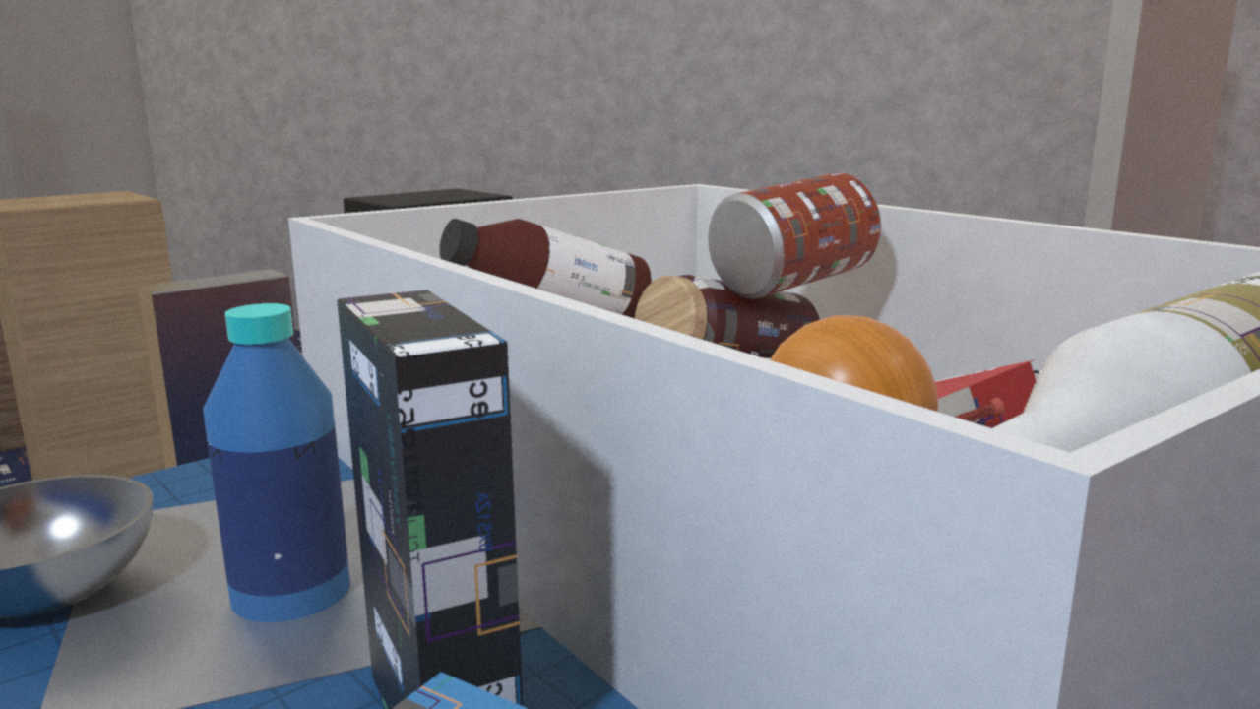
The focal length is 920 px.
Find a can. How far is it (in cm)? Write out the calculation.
Position in the image: (793, 233)
Endpoints: (710, 254), (879, 212)
Apparent size = √((879 - 710)² + (254 - 212)²) = 174 px
Physical size ≈ 12.6 cm
Depth = focal length · physical size / apparent size = 920 · 12.6 / 174 = 66.6 cm
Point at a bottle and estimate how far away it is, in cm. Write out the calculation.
Position in the image: (276, 473)
Endpoints: (254, 304), (295, 619)
Apparent size = √((295 - 254)² + (619 - 304)²) = 318 px
Physical size ≈ 16.0 cm
Depth = focal length · physical size / apparent size = 920 · 16.0 / 318 = 46.3 cm
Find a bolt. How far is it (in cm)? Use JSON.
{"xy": [984, 411], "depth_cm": 48.8}
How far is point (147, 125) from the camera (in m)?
4.510
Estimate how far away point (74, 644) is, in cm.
45.1
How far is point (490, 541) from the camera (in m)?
0.328
